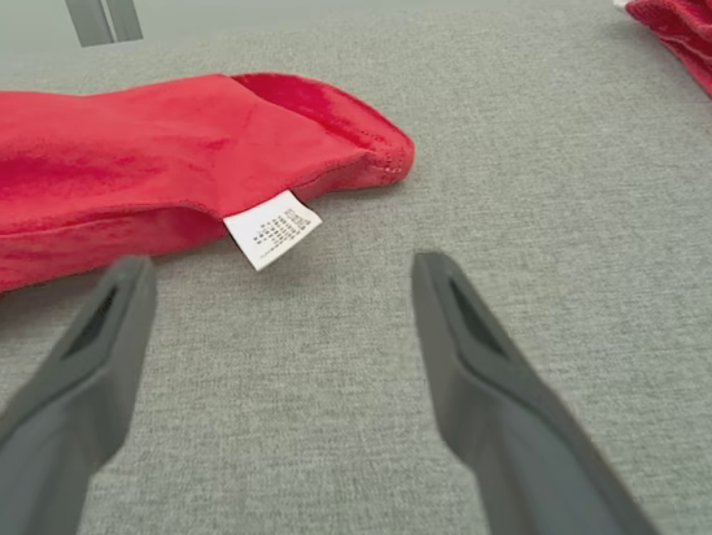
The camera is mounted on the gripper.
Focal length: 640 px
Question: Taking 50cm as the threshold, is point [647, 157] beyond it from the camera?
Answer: no

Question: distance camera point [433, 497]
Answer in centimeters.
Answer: 17.1cm

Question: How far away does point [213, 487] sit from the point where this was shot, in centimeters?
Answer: 17.2cm

